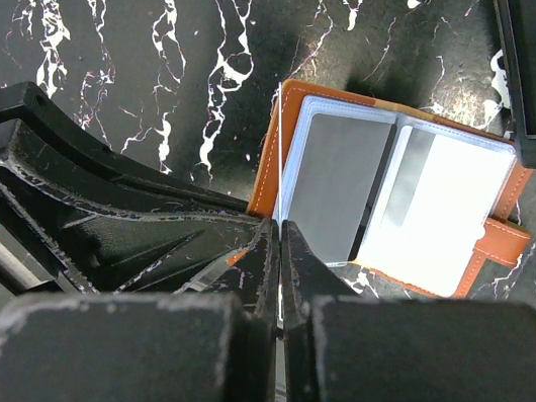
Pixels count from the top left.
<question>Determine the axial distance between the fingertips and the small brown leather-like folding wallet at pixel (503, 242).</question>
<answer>Roughly 3.1 cm.</answer>
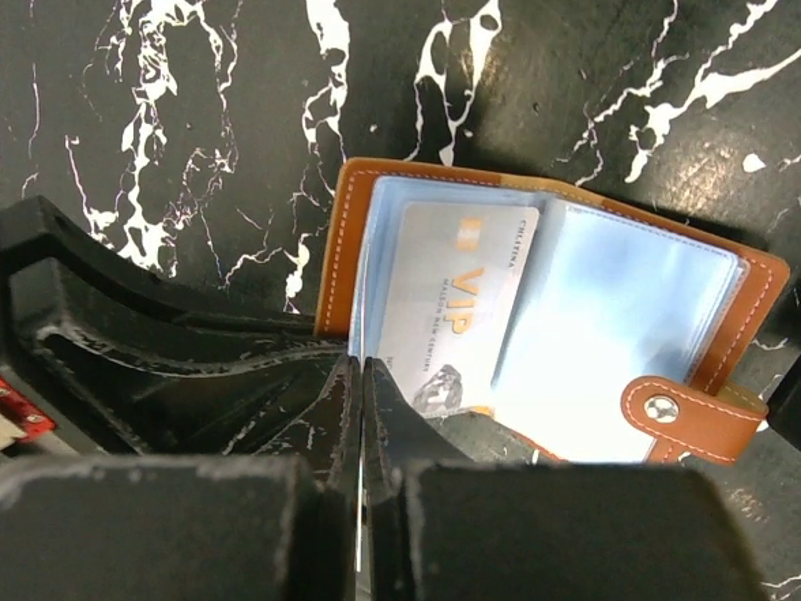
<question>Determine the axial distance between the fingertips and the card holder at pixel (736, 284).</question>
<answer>Roughly 2.9 cm.</answer>
